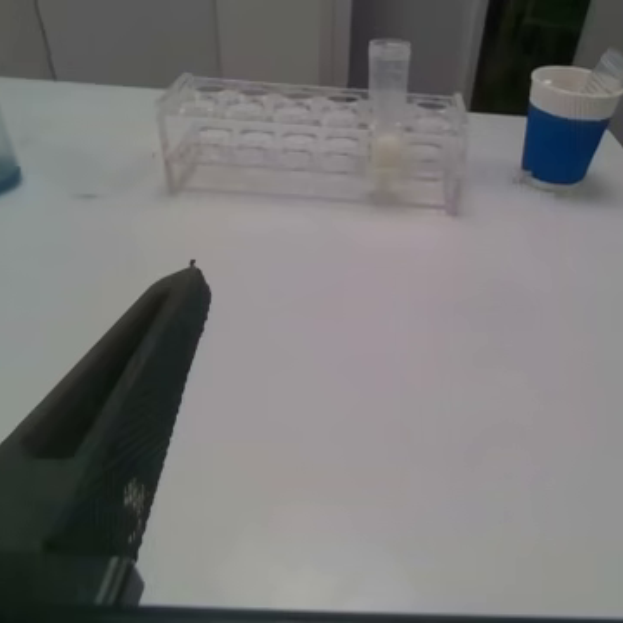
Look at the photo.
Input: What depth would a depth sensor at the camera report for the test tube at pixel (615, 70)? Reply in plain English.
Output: About 47 cm.
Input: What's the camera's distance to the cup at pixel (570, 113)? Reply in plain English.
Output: That's 46 cm.
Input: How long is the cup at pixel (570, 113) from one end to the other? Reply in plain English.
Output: Best guess, 11 cm.
